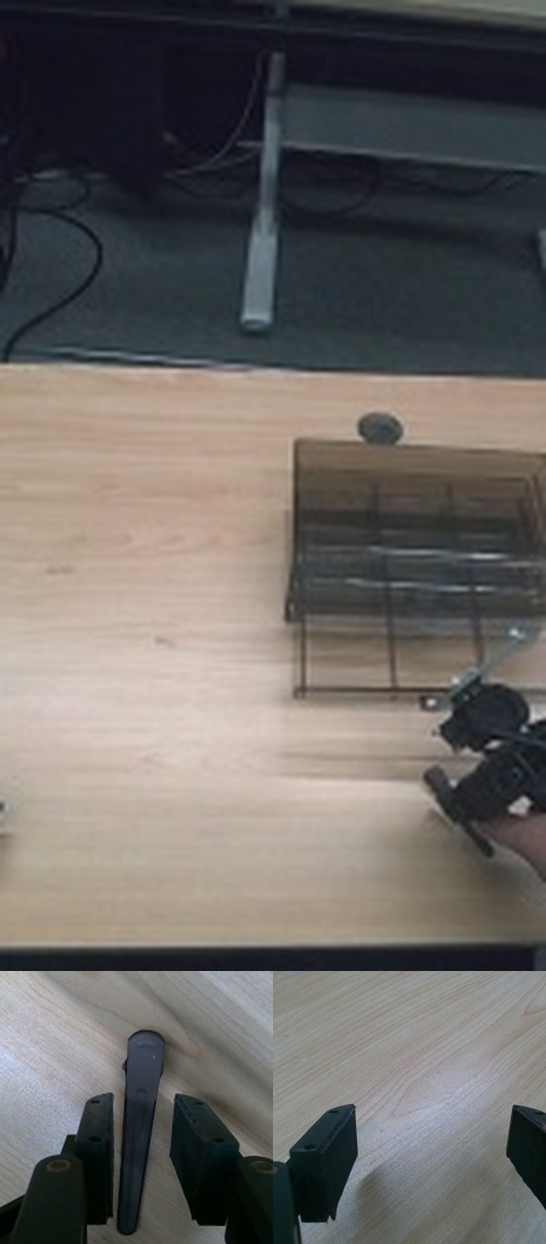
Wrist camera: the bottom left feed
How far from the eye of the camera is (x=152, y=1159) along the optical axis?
4.63 inches

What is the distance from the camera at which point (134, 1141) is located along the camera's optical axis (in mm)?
105

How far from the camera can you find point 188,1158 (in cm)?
8.3

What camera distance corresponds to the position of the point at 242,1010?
10.9 centimetres

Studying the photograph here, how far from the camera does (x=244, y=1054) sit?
0.11 m

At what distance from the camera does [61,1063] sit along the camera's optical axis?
0.11 metres

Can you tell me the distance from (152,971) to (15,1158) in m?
0.09

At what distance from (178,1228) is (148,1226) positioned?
0.01 metres

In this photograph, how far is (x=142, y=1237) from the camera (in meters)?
0.12

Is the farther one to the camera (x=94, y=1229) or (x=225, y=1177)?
(x=94, y=1229)

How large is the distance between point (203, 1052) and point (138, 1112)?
0.115 ft

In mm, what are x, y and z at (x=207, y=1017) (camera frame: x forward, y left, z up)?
(109, -25, 33)

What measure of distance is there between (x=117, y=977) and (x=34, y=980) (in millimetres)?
31

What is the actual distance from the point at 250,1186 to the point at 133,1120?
0.04 metres

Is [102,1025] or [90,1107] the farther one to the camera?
[102,1025]

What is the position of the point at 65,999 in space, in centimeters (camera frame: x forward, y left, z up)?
(10.9, 2.6, 4.0)

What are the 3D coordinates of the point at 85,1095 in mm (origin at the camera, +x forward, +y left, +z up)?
(114, 19, 5)

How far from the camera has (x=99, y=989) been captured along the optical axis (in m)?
0.11

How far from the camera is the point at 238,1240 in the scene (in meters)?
0.07

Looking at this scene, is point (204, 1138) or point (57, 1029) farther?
point (57, 1029)
